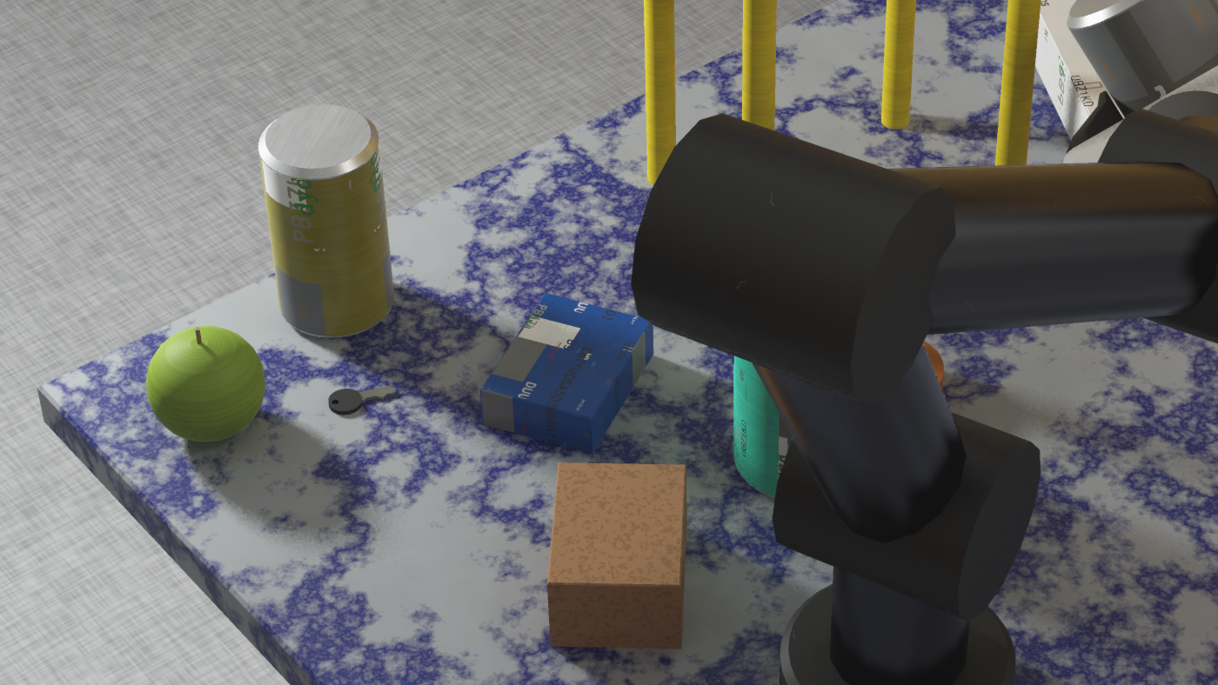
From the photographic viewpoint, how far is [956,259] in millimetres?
1116

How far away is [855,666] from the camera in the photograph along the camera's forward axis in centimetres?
137.4

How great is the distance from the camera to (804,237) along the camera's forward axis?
41.81 inches

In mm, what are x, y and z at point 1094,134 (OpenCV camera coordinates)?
(247, -106, 1467)

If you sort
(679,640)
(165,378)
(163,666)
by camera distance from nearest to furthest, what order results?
(679,640) → (165,378) → (163,666)

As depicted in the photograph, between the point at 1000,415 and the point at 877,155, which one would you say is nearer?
the point at 1000,415

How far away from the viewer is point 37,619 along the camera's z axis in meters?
2.466

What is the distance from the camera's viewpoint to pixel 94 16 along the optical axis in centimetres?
314.3

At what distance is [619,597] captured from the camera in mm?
1430

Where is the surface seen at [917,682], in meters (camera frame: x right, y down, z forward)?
(0.146, 0.162, 1.369)

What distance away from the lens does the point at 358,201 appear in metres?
1.578

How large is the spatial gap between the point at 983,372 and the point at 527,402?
257mm

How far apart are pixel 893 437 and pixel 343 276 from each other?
49.4 cm

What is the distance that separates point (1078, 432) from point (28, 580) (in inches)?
47.84

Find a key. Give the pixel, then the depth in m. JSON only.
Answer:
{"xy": [356, 399], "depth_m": 1.595}

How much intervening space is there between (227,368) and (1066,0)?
1.965ft

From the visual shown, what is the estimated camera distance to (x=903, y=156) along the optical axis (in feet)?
5.750

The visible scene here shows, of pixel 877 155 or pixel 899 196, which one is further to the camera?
pixel 877 155
